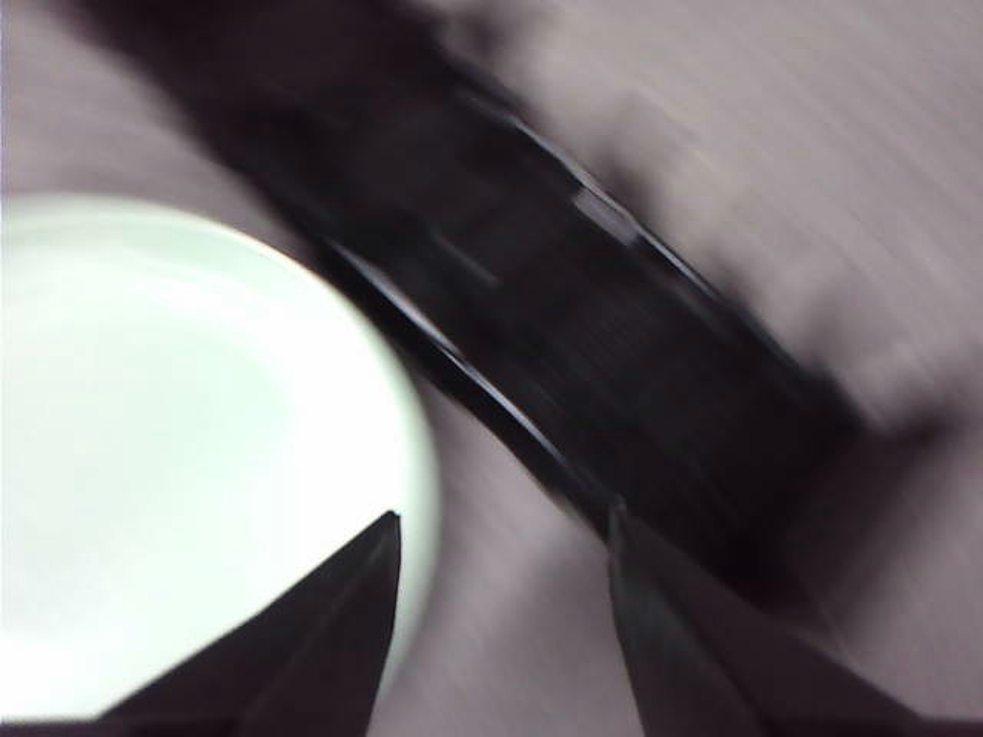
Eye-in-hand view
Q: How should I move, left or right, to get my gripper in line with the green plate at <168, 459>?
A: left
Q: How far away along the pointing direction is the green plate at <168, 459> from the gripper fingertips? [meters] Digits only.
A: 0.106
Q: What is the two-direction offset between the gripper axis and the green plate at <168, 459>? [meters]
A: 0.115 left; 0.044 down
